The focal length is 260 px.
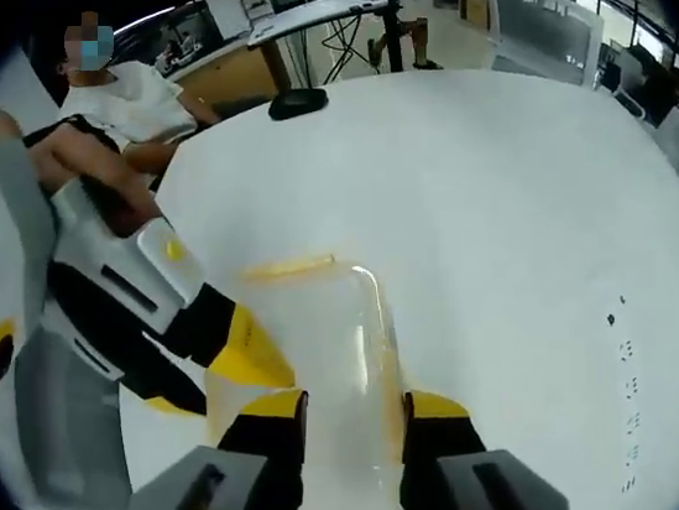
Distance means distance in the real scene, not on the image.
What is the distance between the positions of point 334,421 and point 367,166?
0.262m

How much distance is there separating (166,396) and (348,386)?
0.133 meters

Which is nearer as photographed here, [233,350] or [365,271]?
[233,350]

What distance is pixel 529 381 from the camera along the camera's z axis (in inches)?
5.85

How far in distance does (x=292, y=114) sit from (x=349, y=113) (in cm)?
9.6

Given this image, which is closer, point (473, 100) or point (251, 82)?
point (473, 100)

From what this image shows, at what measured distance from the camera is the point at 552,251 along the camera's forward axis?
19.1 centimetres

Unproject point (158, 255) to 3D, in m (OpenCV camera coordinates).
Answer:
(-0.058, 0.000, 0.069)

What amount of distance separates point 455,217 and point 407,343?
12.9 centimetres

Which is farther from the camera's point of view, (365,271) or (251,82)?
(251,82)

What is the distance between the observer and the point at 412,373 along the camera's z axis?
179 mm

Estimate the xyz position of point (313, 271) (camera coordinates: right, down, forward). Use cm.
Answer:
(-2.4, 1.5, 24.0)

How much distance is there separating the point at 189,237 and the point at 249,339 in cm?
27.7

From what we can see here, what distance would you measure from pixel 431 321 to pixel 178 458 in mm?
296

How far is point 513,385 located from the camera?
15.2 cm

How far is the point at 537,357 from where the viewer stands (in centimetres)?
15.6

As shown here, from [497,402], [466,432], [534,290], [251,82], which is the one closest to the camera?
[466,432]

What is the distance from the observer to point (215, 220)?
1.011ft

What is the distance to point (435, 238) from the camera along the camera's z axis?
0.228 metres

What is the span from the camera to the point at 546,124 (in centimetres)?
27.4

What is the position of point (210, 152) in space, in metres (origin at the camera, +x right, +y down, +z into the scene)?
(-0.231, -0.184, 0.402)

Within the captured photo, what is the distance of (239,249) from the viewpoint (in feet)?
0.902

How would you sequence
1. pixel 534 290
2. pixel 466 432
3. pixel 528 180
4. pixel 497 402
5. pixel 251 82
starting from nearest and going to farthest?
pixel 466 432 < pixel 497 402 < pixel 534 290 < pixel 528 180 < pixel 251 82
